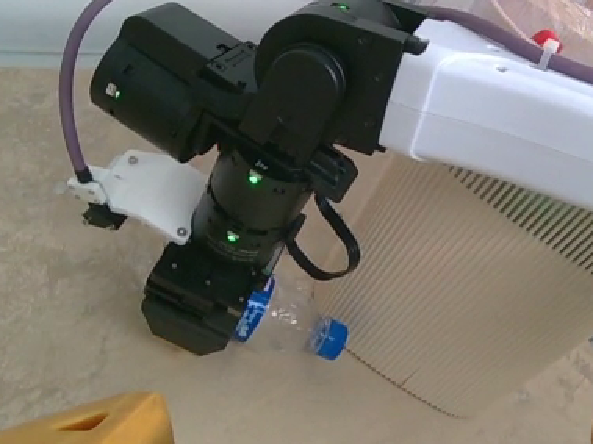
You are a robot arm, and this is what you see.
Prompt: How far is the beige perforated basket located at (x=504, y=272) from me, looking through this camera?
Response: 42.9 cm

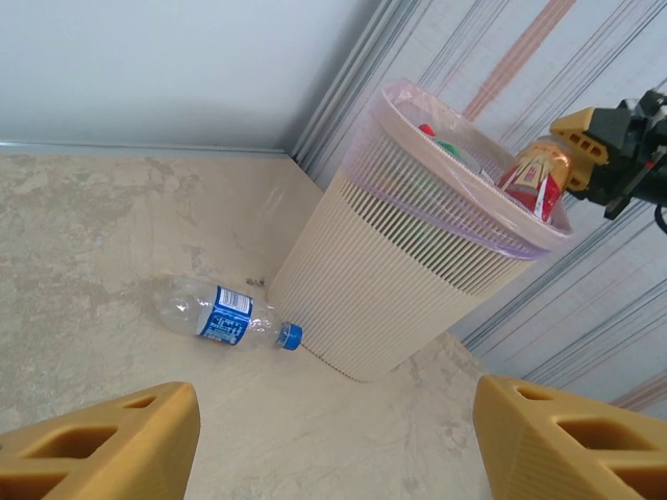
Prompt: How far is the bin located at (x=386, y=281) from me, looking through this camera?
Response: 42.9 cm

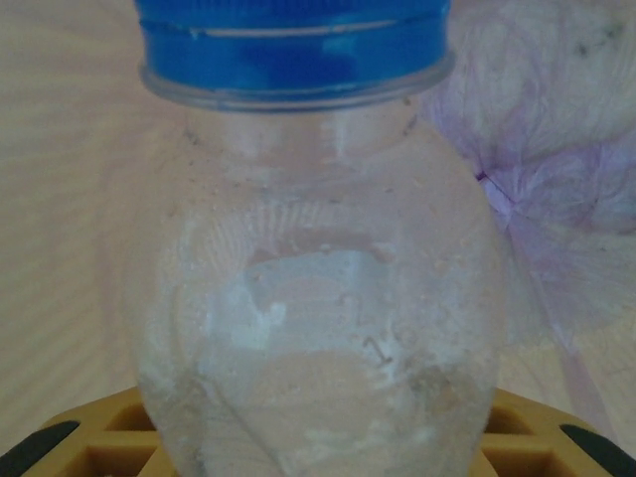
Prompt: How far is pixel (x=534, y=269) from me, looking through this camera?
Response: 22.2 cm

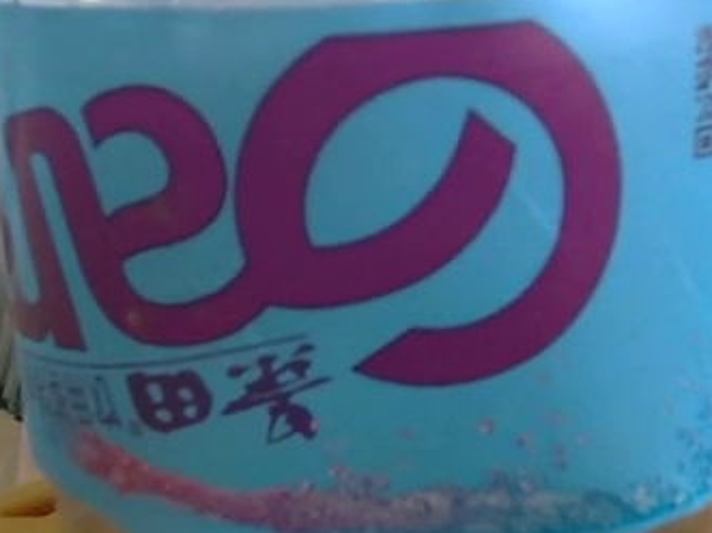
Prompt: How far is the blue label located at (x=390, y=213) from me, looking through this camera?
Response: 5.2 cm

